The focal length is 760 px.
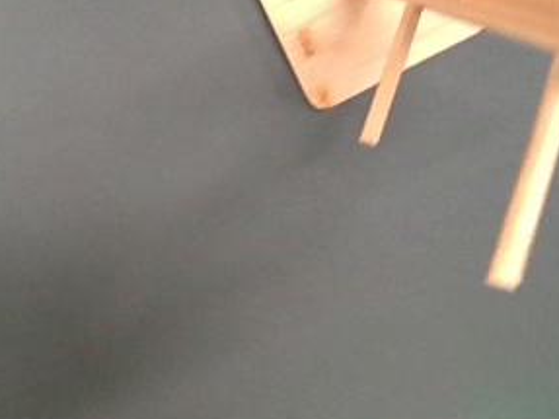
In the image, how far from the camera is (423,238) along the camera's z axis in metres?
0.646

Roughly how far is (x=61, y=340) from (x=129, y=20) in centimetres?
27.3

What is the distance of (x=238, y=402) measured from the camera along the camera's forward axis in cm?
67.2

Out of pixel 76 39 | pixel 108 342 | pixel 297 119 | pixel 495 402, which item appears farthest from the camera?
pixel 495 402

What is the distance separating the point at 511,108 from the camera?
0.618 metres

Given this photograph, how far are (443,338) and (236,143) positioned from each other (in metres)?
0.257

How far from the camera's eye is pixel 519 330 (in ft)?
2.269

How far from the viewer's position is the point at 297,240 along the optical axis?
62.8cm

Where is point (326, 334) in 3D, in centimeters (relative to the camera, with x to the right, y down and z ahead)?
(3.8, 10.7, 66.2)

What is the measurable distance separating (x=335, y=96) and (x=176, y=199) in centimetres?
14.8

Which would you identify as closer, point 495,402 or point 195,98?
point 195,98

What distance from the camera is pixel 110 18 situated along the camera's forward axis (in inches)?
21.34

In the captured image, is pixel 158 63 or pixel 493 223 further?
pixel 493 223

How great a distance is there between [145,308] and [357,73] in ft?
0.844

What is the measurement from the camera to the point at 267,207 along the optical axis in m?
0.613

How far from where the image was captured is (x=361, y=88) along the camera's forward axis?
1.912 ft

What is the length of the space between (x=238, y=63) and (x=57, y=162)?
15.9cm

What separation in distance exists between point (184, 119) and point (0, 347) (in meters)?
0.251

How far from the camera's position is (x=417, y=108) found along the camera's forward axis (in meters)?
0.605

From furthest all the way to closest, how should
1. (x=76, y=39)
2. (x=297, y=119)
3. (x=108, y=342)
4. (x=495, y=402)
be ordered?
1. (x=495, y=402)
2. (x=108, y=342)
3. (x=297, y=119)
4. (x=76, y=39)

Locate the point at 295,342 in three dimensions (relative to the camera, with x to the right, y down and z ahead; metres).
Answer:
(0.012, 0.114, 0.660)

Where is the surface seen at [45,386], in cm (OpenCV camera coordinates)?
(-20.3, 15.4, 63.7)
